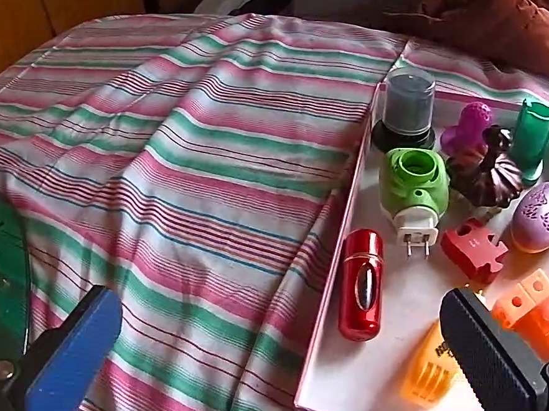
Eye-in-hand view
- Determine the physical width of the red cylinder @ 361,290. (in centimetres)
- ~2.5 cm
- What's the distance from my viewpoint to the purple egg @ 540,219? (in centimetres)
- ~22.5 cm
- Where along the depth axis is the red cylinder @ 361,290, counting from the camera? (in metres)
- ~0.216 m
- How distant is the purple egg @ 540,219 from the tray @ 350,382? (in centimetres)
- ~17.2 cm
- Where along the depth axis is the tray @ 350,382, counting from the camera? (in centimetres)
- ~19.7 cm
